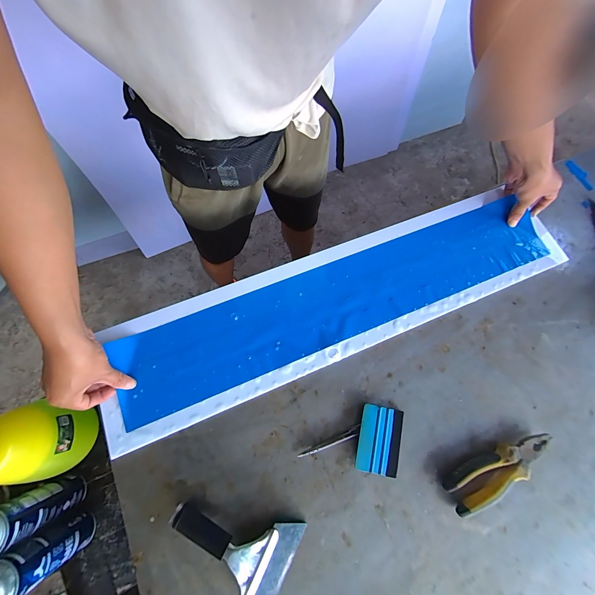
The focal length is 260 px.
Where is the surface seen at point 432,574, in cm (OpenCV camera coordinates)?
(19.2, 39.5, 37.6)

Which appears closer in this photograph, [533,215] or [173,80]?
[173,80]

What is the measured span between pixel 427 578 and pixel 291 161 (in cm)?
72.5

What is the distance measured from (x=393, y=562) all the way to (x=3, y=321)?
166.4cm

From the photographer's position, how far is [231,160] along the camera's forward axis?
0.432 metres

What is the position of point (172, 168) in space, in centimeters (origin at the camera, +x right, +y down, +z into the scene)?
(-22.2, -23.0, 46.8)

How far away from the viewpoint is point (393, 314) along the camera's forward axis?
0.484 m

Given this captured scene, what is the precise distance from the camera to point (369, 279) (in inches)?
19.81

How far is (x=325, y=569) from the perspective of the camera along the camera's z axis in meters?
0.375

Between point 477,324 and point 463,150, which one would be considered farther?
point 463,150

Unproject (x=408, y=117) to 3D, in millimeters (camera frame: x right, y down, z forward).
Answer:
(614, -996, 1460)

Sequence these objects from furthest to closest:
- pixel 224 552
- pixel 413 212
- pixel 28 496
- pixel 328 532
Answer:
pixel 413 212 > pixel 28 496 > pixel 328 532 > pixel 224 552

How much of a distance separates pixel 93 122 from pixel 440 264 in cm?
136.6

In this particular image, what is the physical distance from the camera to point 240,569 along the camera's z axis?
13.67 inches

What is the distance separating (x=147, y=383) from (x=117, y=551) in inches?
14.47

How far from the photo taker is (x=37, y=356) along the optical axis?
1145 millimetres

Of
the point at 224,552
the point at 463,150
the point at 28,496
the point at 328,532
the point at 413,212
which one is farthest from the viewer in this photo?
the point at 463,150

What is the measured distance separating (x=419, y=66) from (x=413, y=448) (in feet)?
4.982

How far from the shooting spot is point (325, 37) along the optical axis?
0.267 m

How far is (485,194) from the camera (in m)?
0.575

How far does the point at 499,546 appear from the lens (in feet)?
1.300

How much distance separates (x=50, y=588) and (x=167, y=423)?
39.6 centimetres
